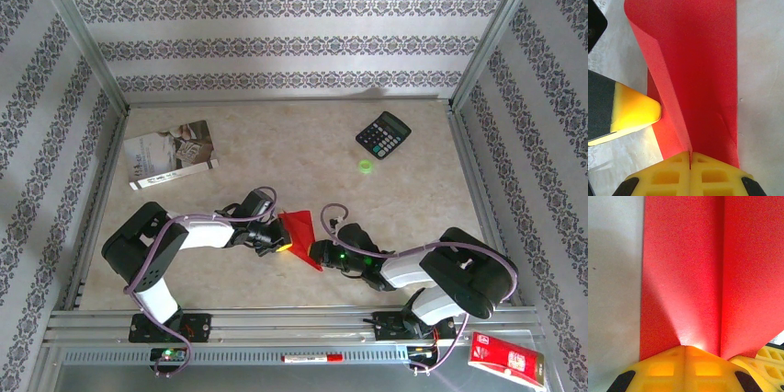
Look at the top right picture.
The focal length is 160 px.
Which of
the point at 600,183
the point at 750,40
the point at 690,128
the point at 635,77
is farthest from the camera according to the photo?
the point at 600,183

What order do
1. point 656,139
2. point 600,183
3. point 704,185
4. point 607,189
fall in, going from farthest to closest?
point 600,183
point 607,189
point 656,139
point 704,185

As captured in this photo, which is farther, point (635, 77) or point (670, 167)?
point (635, 77)

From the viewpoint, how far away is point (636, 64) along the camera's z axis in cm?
17.9

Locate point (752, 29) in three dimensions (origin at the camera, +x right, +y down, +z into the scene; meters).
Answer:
(0.033, -0.034, 0.079)

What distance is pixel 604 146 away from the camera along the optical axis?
258 mm

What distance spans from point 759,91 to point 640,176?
64mm

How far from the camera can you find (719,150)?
0.086m

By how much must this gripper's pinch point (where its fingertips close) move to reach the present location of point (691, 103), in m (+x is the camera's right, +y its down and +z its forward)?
(0.002, -0.033, 0.008)

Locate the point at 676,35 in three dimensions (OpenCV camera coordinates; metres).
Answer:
(-0.007, -0.041, 0.106)

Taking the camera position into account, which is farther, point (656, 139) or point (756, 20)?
point (656, 139)

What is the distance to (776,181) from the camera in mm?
67

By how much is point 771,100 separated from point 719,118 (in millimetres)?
28

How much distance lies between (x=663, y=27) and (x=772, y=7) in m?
0.066

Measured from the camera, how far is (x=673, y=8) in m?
0.106

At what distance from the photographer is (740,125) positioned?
8.1 cm

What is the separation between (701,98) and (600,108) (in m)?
0.068

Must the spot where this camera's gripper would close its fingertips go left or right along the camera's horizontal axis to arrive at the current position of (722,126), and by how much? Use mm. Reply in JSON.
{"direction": "right", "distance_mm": 18}

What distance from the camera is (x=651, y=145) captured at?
0.146 m

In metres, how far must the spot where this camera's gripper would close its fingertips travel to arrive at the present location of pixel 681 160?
0.015

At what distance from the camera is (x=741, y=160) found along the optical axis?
8.0 cm

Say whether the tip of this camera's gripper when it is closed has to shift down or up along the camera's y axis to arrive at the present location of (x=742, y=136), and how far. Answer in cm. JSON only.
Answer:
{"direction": "up", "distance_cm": 1.7}

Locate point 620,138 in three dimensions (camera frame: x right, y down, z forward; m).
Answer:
(-0.083, 0.052, 0.205)

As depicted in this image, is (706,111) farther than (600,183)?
No

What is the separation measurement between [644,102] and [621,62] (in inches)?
4.67

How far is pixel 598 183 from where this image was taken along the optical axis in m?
0.273

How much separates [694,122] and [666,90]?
3.6 centimetres
